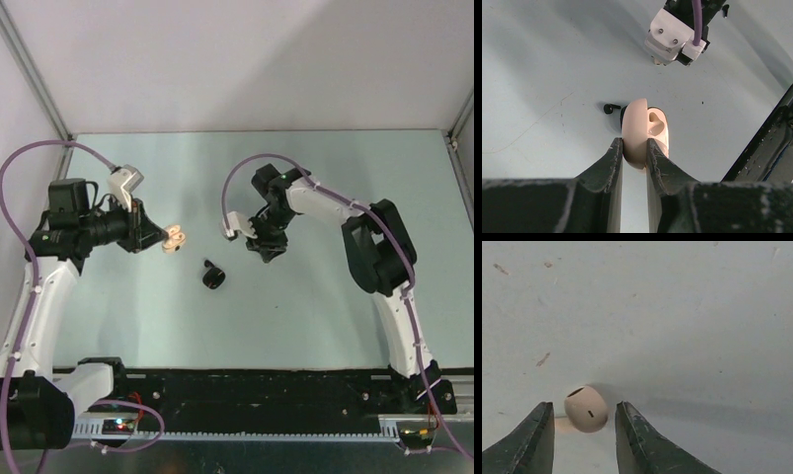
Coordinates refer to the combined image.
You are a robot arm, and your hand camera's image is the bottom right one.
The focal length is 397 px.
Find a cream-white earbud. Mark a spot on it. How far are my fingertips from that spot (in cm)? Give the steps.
Where the fingertips would meet: at (584, 410), depth ≈ 14.9 cm
Cream-white earbud: at (586, 407), depth ≈ 15.7 cm
Ahead = object depth − fingertip depth = 15.7 − 14.9 = 0.8 cm
Right of the fingertips ≈ 0.1 cm
Down from the fingertips ≈ 0.0 cm
Straight-line distance = √(ahead² + right² + down²) = √(0.8² + 0.1² + 0.0²) = 0.8 cm
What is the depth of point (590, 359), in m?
0.152
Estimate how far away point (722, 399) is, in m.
0.153
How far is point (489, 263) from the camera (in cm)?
14.3
